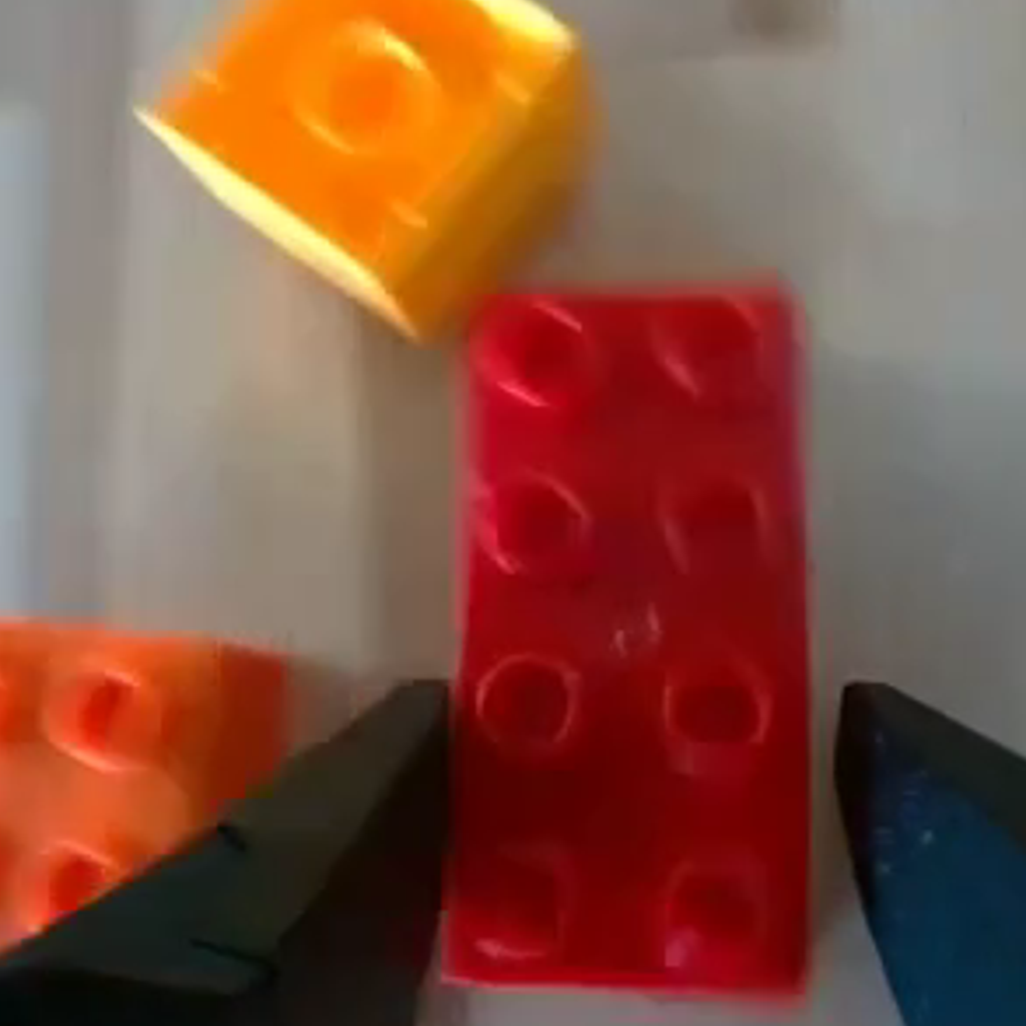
Is it wrong to say that the small yellow single-stud brick near (379, 117) sits right of the red eight-stud rectangular plastic brick near (628, 884) from the camera's point of view?
=> yes
To stop the orange brick near (89, 737) from being pushed sideways into the small yellow single-stud brick near (379, 117), which side of the orange brick near (89, 737) should a stopper go on, left or right, as the camera sees it?
=> right
To carry something from the orange brick near (89, 737) over to the red eight-stud rectangular plastic brick near (628, 884), which direction in the camera image does the arm travel, left or right?
=> right
